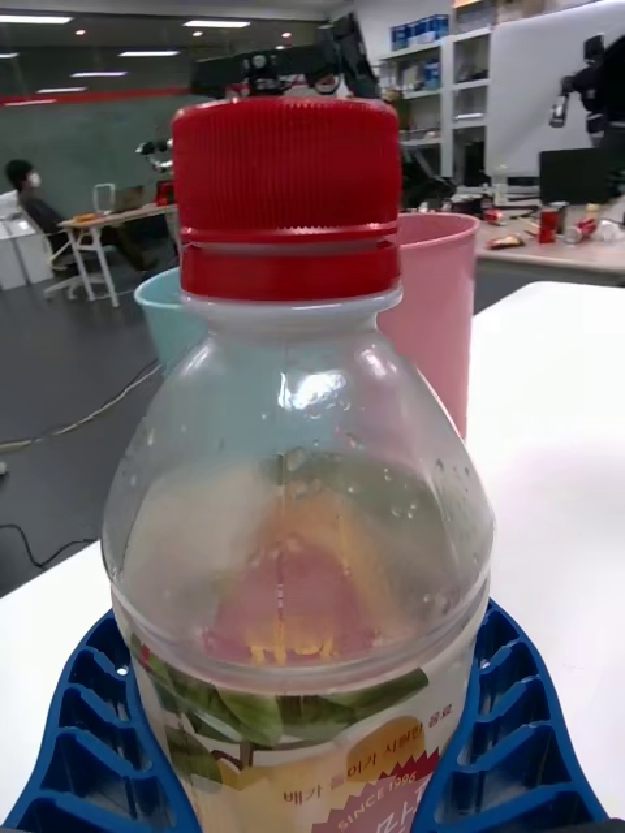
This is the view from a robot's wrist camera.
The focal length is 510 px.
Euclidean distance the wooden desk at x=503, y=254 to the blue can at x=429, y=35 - 6.56m
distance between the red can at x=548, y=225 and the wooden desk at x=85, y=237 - 4.36m
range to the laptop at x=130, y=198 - 4.76m
